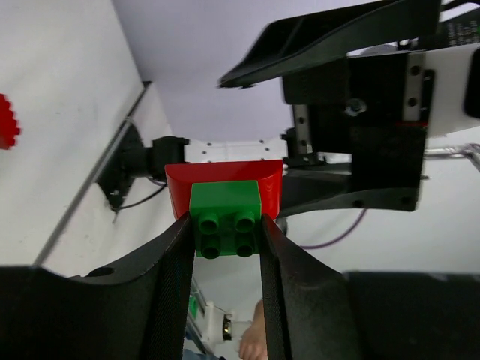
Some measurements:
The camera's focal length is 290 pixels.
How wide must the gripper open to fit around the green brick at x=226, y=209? Roughly 3.0 cm
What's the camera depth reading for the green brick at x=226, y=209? Roughly 12.8 cm
